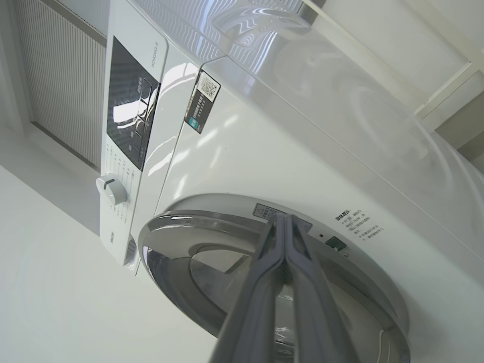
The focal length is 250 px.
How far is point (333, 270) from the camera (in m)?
0.269
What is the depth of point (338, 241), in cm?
29.6
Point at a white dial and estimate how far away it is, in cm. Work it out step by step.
Position in the image: (110, 188)
Opposite edges: (102, 176), (121, 202)
Apparent span = sqrt((121 - 102)**2 + (202 - 176)**2) = 32 px
Physical span ~ 5.2 cm
Distance = focal length * physical span / apparent span = 250 * 5.2 / 32 = 40.6 cm
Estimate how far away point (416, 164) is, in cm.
38.3
